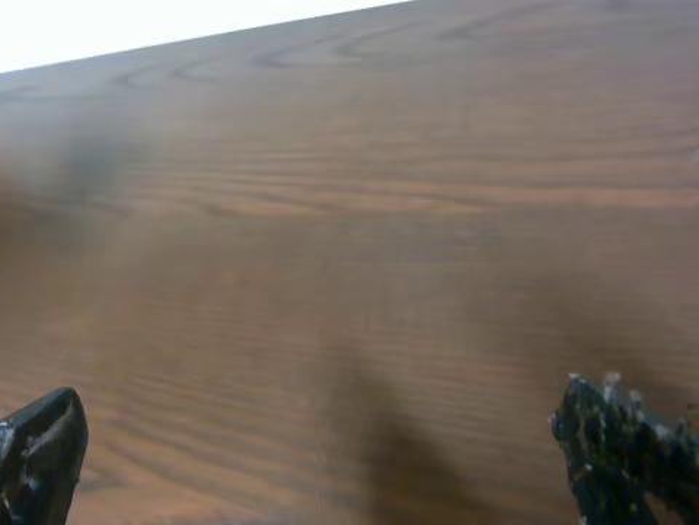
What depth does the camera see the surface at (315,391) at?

223 millimetres.

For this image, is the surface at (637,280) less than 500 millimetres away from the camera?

Yes.

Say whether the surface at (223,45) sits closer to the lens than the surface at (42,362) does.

No.

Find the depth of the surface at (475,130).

341 millimetres.

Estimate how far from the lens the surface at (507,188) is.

295 millimetres.

